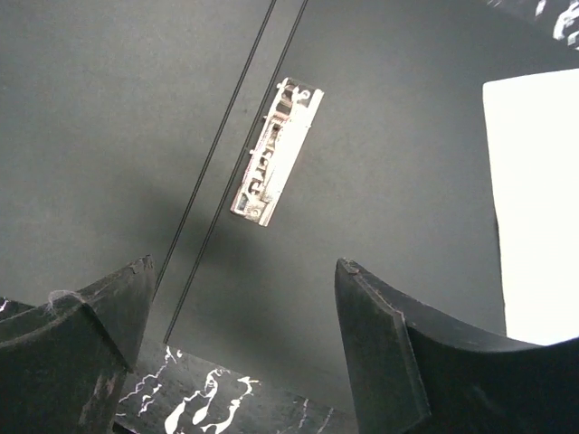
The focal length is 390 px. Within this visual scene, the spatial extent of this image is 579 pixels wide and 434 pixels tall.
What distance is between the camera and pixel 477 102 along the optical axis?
0.940 feet

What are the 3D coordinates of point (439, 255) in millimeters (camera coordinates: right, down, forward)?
(107, 28, 290)

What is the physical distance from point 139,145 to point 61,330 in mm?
203

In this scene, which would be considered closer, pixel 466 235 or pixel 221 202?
pixel 221 202

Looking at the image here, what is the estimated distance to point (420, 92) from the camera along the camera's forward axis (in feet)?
0.920

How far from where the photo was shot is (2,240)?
251mm

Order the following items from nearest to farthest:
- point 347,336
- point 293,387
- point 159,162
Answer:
point 347,336
point 159,162
point 293,387

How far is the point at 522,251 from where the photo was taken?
29.8 centimetres

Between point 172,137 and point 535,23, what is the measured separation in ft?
0.882

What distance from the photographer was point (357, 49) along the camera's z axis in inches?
10.75

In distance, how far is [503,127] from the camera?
0.952 feet

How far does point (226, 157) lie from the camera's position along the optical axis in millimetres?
266

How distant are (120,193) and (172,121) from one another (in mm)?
60

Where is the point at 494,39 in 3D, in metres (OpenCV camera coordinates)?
(0.144, -0.125, 0.286)

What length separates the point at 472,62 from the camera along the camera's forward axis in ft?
0.933

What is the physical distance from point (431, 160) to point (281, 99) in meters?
0.114

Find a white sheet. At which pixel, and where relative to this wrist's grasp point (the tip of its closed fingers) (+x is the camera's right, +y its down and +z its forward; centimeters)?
(566, 199), offset (22.1, -3.2, 15.2)

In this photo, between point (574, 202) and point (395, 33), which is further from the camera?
point (574, 202)
